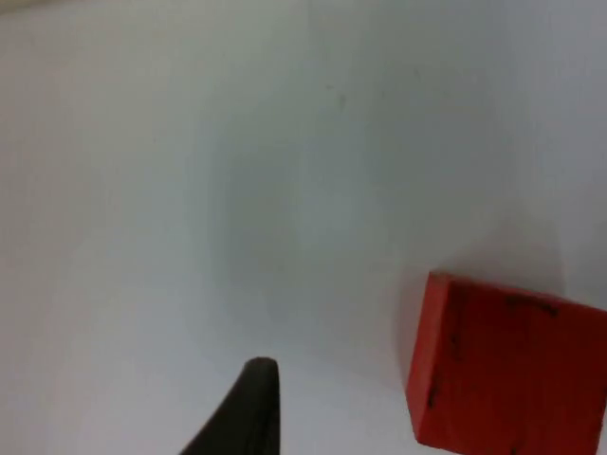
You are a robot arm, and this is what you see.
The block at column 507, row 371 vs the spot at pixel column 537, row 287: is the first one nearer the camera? Yes.
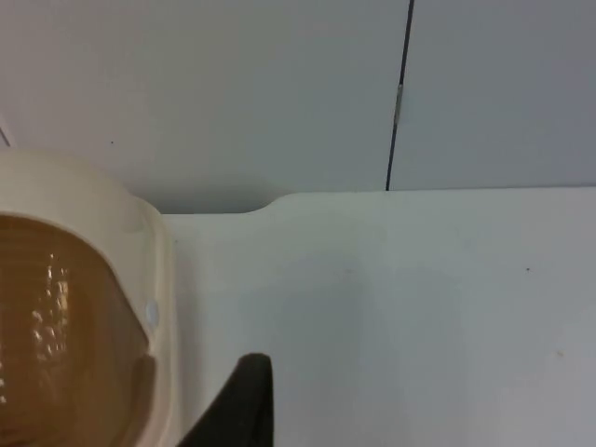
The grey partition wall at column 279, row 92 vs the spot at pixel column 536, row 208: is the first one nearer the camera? Yes.
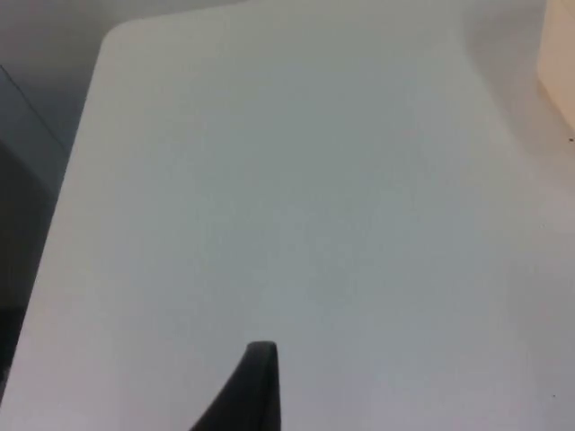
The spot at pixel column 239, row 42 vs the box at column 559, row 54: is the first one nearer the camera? No.
